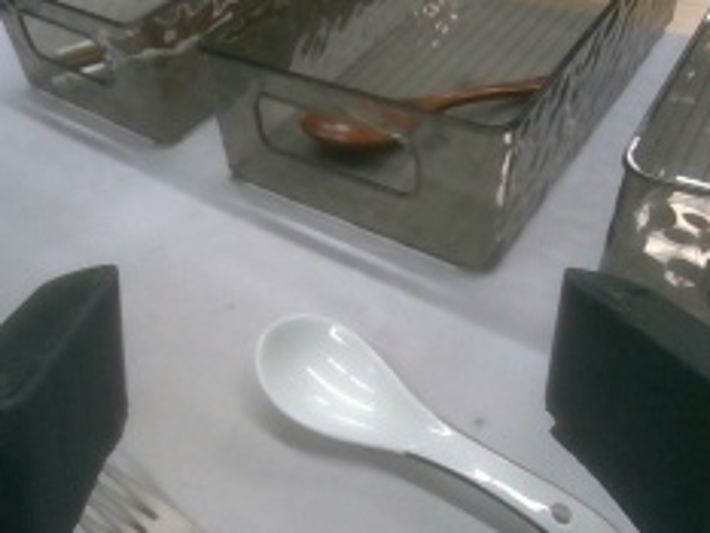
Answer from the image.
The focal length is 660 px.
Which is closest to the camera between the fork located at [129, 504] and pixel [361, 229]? the fork located at [129, 504]
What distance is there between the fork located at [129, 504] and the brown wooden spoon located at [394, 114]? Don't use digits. seventeen centimetres
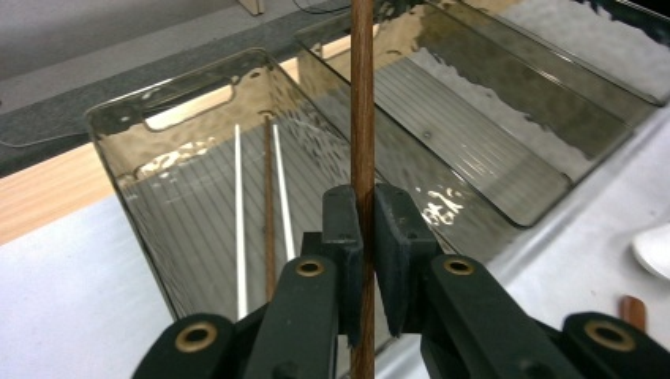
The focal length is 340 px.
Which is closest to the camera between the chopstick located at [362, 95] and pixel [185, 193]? the chopstick located at [362, 95]
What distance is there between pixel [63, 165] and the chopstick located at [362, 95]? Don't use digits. thirty-eight centimetres
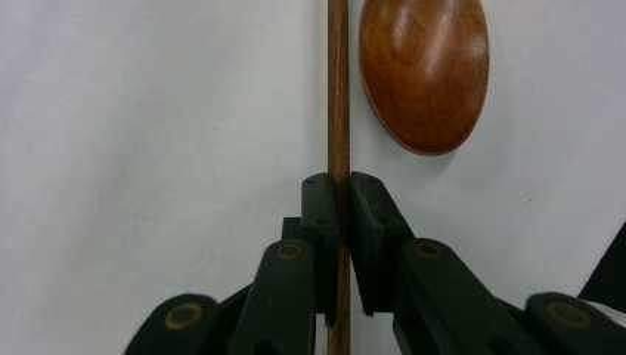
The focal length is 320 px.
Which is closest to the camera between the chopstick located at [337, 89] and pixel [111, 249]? the chopstick located at [337, 89]
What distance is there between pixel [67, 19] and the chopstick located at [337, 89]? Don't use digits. ten centimetres
